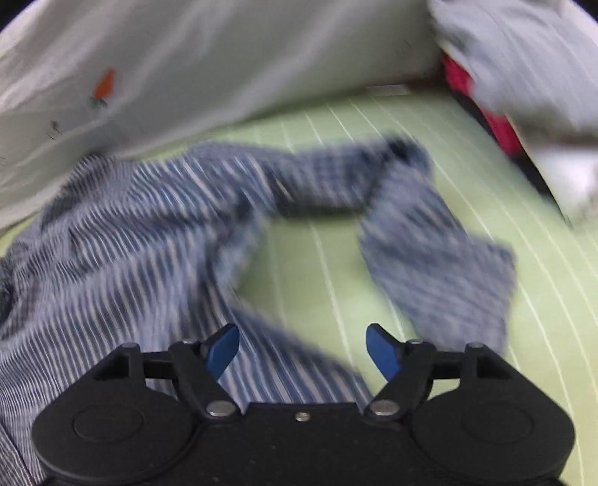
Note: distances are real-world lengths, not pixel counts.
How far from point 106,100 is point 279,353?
442 millimetres

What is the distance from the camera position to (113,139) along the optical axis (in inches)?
13.64

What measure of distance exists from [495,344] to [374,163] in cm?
15.7

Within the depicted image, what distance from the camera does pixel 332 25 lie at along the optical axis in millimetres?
259

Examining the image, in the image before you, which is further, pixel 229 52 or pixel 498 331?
pixel 229 52

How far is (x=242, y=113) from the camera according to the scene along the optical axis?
0.36m

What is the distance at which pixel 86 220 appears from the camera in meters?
0.23

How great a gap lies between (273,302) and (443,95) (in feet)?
1.45

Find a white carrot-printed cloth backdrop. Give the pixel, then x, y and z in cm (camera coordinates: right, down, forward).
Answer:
(194,75), at (-15.6, -25.4, 29.9)

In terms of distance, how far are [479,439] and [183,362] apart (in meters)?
0.08

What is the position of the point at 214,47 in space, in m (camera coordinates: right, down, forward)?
(-0.120, -0.275, 0.269)

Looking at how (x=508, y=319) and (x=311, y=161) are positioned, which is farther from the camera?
(x=311, y=161)

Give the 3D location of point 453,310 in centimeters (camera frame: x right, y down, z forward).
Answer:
(9.5, 3.3, 15.9)

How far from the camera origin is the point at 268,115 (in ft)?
1.22

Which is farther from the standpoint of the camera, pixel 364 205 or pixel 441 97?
pixel 441 97

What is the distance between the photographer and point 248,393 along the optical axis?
0.15 m

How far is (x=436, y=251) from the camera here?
0.17 m

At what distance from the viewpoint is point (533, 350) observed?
0.14 meters
